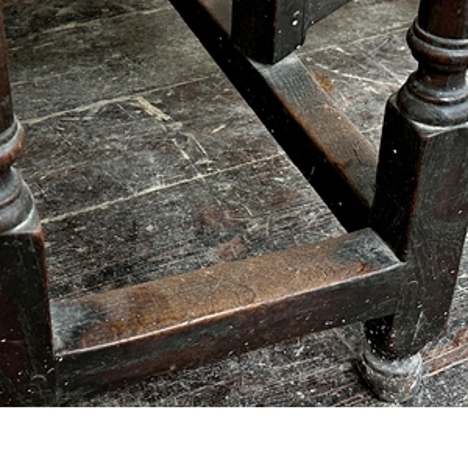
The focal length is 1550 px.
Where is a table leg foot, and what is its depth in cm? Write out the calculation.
Location: (390, 375)
Endpoints: (359, 362), (418, 386)
Apparent size = sqrt((418 - 359)**2 + (386 - 362)**2) = 64 px
Physical size ~ 4.4 cm
Depth = focal length * physical size / apparent size = 1550 * 4.4 / 64 = 106.6 cm
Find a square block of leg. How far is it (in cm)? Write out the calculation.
Location: (425, 220)
Endpoints: (409, 354), (434, 127)
Apparent size = sqrt((434 - 409)**2 + (354 - 127)**2) = 228 px
Physical size ~ 15.1 cm
Depth = focal length * physical size / apparent size = 1550 * 15.1 / 228 = 102.7 cm
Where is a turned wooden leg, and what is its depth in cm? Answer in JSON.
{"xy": [440, 78], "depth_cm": 97.9}
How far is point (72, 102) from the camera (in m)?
1.37
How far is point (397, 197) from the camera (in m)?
1.02
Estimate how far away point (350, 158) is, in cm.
110.0
